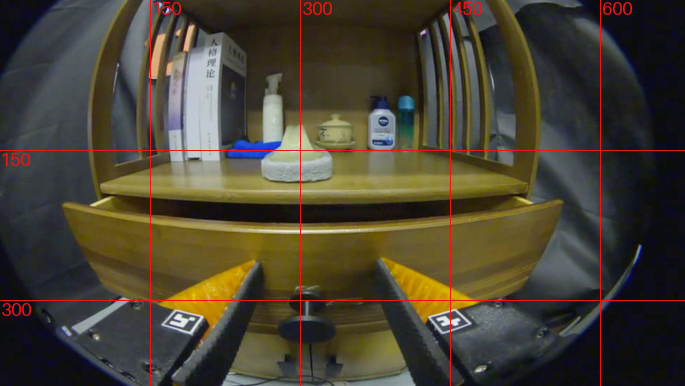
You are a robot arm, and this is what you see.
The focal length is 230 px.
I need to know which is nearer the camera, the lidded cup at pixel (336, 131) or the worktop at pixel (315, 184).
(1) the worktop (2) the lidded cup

1

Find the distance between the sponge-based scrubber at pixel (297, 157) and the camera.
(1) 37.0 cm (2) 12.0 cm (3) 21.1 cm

3

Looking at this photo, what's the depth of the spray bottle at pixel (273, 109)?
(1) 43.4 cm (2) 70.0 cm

1

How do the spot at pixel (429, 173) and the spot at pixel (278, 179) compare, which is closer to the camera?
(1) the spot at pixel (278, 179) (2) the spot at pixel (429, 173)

1

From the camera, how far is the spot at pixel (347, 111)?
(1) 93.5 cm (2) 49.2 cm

2

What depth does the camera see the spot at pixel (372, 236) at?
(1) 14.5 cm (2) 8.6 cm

1

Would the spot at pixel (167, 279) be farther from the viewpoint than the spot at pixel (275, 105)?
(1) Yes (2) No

2

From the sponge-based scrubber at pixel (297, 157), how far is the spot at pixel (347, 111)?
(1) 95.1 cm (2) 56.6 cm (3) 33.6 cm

3

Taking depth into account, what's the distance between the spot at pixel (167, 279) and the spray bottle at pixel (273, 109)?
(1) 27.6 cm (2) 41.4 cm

2

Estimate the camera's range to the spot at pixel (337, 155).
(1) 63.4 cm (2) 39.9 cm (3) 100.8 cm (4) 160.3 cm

2

